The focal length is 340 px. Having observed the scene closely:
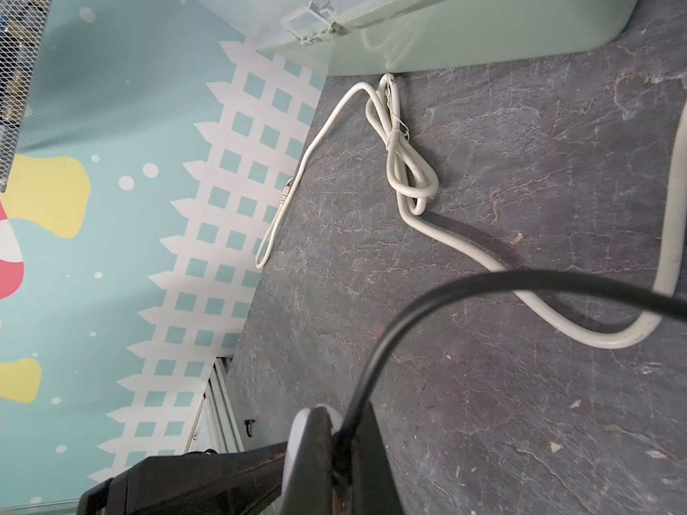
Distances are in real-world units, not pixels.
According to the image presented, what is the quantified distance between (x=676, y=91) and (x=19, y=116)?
20.13 inches

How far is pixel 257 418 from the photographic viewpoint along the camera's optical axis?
46.5 cm

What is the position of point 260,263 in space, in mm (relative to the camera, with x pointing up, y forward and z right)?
(-9, 564, -138)

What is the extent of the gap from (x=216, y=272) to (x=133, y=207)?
0.535 ft

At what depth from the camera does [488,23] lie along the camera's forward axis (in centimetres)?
20.6

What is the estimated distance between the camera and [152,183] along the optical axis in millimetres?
512

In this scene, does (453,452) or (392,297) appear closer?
(453,452)

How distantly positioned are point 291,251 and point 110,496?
359 mm

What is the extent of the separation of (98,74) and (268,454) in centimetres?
51.3

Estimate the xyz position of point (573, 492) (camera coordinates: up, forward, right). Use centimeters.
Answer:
(-11.0, 17.9, 11.6)

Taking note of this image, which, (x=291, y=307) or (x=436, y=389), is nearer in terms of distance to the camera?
(x=436, y=389)

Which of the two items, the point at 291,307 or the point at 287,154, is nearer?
the point at 291,307

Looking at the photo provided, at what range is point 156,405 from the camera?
62.1 centimetres

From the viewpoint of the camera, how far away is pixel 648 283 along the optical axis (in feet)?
0.561

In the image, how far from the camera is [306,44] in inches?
12.91

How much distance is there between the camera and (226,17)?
1.332 ft

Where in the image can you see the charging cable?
(558, 320)

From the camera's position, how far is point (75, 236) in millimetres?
484
